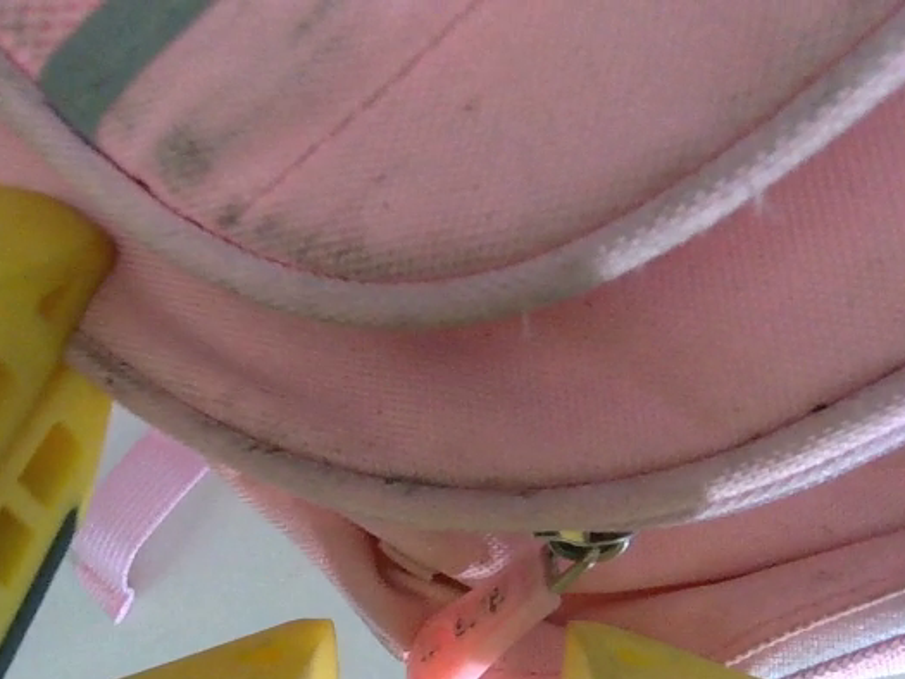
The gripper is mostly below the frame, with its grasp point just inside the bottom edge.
Query: How far is the pink fabric at <159, 469> from my fingertips? Reply in plain English.
Result: Distance from the claw tips to the pink fabric at <159, 469> is estimated at 16.9 centimeters.
